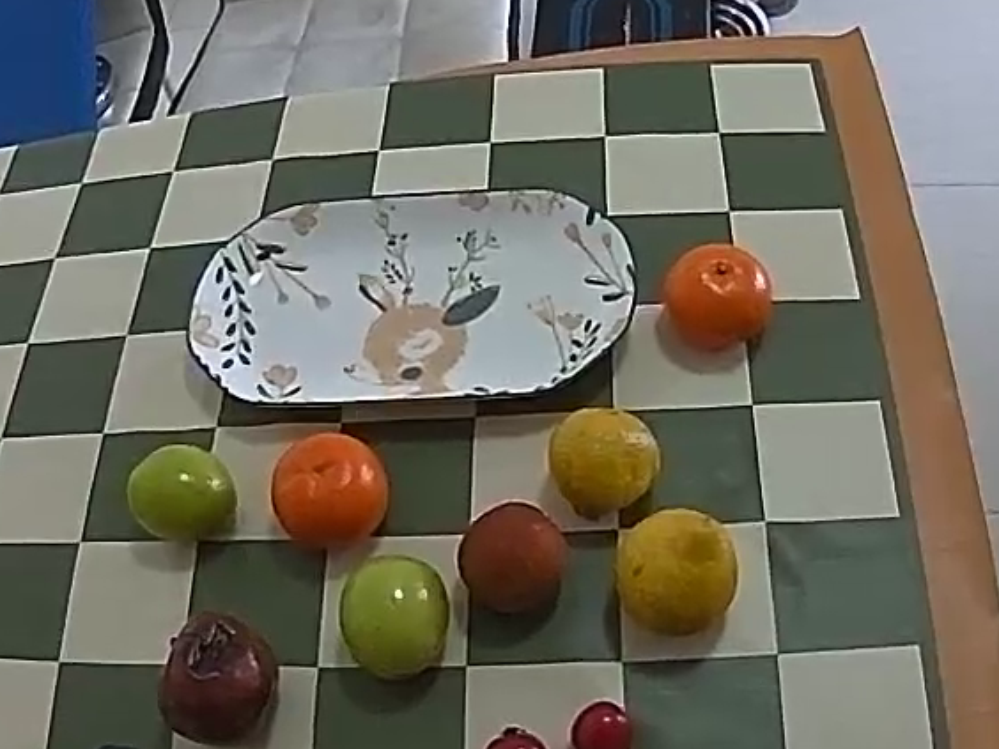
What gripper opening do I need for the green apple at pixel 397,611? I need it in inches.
Just about 2.1 in.
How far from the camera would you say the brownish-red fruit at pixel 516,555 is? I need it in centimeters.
Looks like 52.7 cm.
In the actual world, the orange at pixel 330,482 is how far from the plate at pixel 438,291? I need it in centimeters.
Roughly 16.1 cm in a straight line.
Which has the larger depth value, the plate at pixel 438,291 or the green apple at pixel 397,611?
The plate, it's more distant.
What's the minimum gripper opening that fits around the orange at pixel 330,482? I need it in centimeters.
It's about 6.3 cm across.
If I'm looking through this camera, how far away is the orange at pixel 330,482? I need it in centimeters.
I'd say 54.5 cm.
